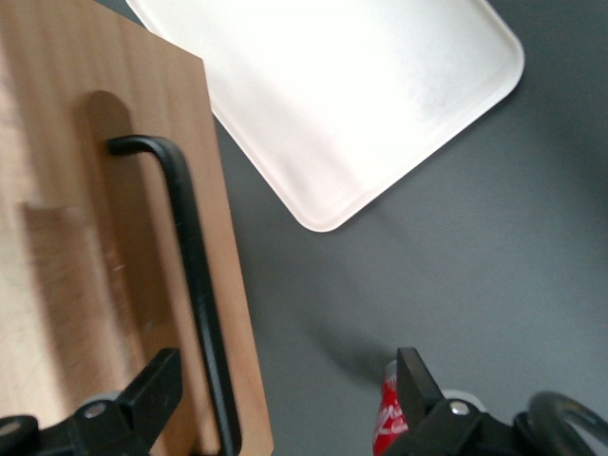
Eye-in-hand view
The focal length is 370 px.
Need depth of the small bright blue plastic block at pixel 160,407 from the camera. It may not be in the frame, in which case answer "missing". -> missing
Locate the handle with one point. It may not be in the frame, in which case answer "missing". -> 191,257
